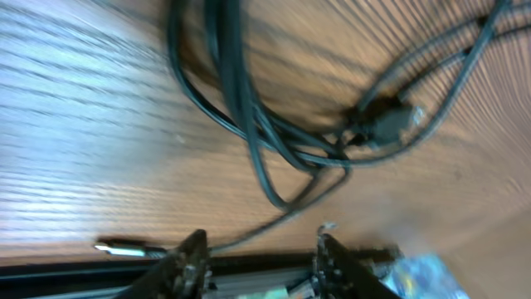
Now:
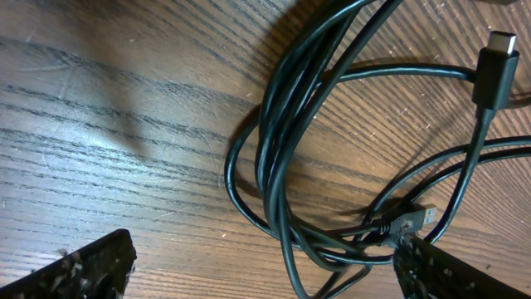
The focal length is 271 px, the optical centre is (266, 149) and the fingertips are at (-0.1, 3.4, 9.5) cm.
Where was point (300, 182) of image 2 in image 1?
[273, 70]
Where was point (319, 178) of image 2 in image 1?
[295, 66]
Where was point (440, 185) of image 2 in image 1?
[435, 84]
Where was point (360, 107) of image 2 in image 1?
out of view
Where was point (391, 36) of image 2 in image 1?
out of view
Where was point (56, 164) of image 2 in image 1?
out of view
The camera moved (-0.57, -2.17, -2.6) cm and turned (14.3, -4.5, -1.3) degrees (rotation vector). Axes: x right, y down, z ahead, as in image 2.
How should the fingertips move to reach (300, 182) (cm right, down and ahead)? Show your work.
Same point in image 1: (273, 70)
Lens distortion: small
Without the rotation = (273, 70) rotated by (-14.3, 4.5, 1.3) degrees = (295, 140)
Disparity in y = 140 − 182 = -42 px
Pixels from centre = 140 − 149 = -9 px
Depth = (focal length × move down − pixels from centre × move ahead) / disparity = (271 × (-2.17) − (-9) × (-2.6)) / (-42) = (-588.07 − 23.4) / (-42) = -611.47 / (-42) = 14.6 cm
Right of the camera = (x − centre x) × depth / focal length = (300 − 266) × 14.6 / 271 = 1.8 cm
Down from the camera = (y − centre y) × depth / focal length = (182 − 149) × 14.6 / 271 = 1.8 cm
From the fingertips = (right, down, depth) − fingertips = (1.8, 1.8, 14.6) − (-0.1, 3.4, 9.5) = (1.9, -1.6, 5.1) cm
Would closing now pinch that exact spot? no
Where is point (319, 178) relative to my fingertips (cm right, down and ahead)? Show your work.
Same point in image 1: (295, 66)
Lens distortion: small
Without the rotation = (295, 66) rotated by (-14.3, 4.5, 1.3) degrees = (316, 136)
Disparity in y = 136 − 178 = -42 px
Pixels from centre = 136 − 149 = -13 px
Depth = (focal length × move down − pixels from centre × move ahead) / disparity = (271 × (-2.17) − (-13) × (-2.6)) / (-42) = (-588.07 − 33.8) / (-42) = -621.87 / (-42) = 14.8 cm
Right of the camera = (x − centre x) × depth / focal length = (319 − 266) × 14.8 / 271 = 2.9 cm
Down from the camera = (y − centre y) × depth / focal length = (178 − 149) × 14.8 / 271 = 1.6 cm
From the fingertips = (right, down, depth) − fingertips = (2.9, 1.6, 14.8) − (-0.1, 3.4, 9.5) = (3.0, -1.8, 5.3) cm
Would closing now pinch that exact spot? no
